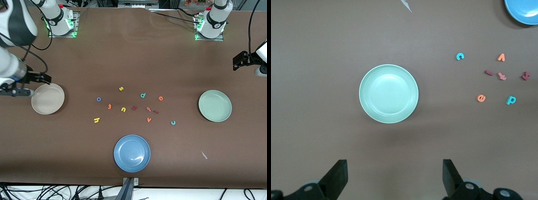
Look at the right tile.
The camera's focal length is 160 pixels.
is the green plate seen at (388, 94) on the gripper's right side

no

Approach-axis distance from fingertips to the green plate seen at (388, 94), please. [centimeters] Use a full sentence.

Measured along the approach axis, the fingertips are short of the green plate seen at (388, 94) by 39.7 centimeters.

